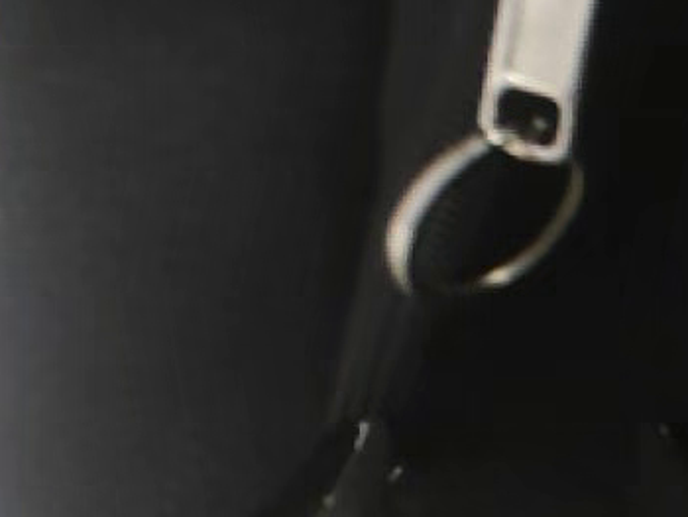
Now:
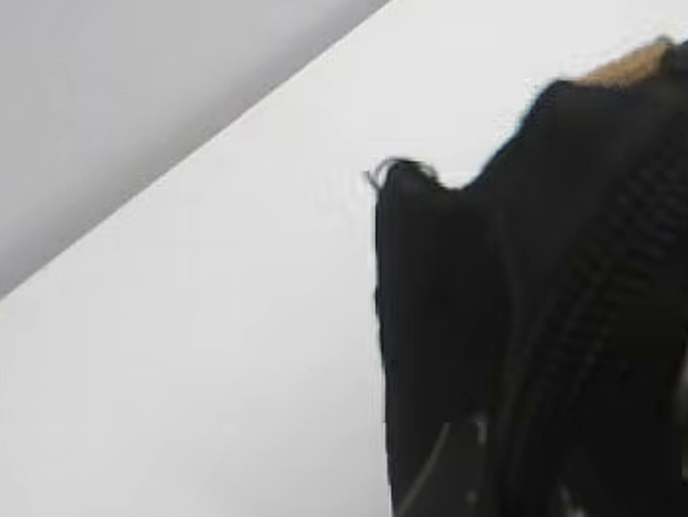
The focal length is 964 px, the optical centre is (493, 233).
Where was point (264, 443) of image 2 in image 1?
out of view
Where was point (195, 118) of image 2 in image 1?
out of view
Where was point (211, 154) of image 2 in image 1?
out of view
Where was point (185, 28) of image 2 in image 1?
out of view
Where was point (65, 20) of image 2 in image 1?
out of view
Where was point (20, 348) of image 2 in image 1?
out of view
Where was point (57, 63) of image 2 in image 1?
out of view
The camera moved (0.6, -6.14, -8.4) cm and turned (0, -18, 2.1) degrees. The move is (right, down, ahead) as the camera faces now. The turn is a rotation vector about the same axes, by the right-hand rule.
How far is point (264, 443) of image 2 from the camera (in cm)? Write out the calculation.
In image 1: out of view, so can't triangulate
Depth ≈ 32.7 cm
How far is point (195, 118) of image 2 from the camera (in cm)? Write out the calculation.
In image 1: out of view, so can't triangulate
Depth ≈ 45.7 cm
